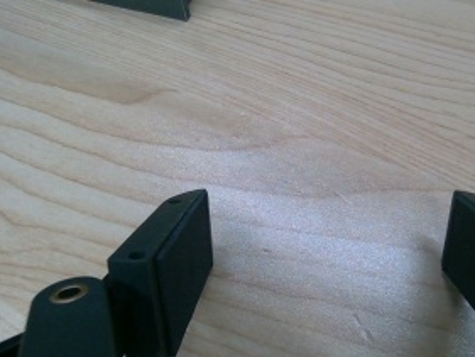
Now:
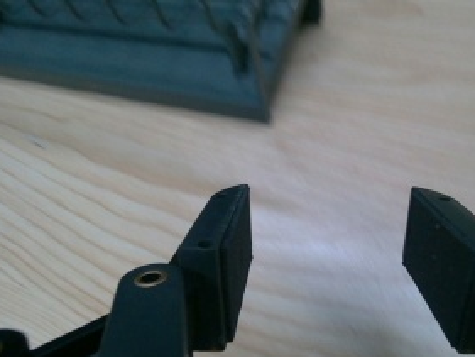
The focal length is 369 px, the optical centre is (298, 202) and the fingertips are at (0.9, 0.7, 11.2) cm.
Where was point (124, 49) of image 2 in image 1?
out of view
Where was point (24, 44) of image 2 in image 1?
out of view
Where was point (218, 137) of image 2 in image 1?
[120, 31]
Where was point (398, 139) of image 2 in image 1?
[340, 43]
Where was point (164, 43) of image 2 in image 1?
out of view
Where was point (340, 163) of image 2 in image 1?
[271, 66]
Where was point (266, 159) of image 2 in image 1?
[180, 59]
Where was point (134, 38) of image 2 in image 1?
out of view
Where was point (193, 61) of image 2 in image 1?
out of view
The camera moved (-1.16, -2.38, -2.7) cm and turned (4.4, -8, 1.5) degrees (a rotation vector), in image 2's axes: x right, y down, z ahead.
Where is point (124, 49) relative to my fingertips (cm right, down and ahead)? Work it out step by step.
Same point in image 1: out of view, so can't triangulate
Depth by eye ≈ 21.2 cm
Right of the camera ≈ -10.1 cm
Down from the camera ≈ -8.9 cm
From the fingertips = (right, down, depth) - fingertips = (-10.1, -8.9, 21.2) - (0.9, 0.7, 11.2) = (-11.0, -9.6, 10.0) cm
Would closing now pinch that exact spot? no
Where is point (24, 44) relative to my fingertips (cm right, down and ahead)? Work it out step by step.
Same point in image 1: out of view, so can't triangulate
Depth by eye ≈ 23.3 cm
Right of the camera ≈ -17.5 cm
Down from the camera ≈ -10.1 cm
From the fingertips = (right, down, depth) - fingertips = (-17.5, -10.1, 23.3) - (0.9, 0.7, 11.2) = (-18.4, -10.8, 12.1) cm
Would closing now pinch that exact spot? no
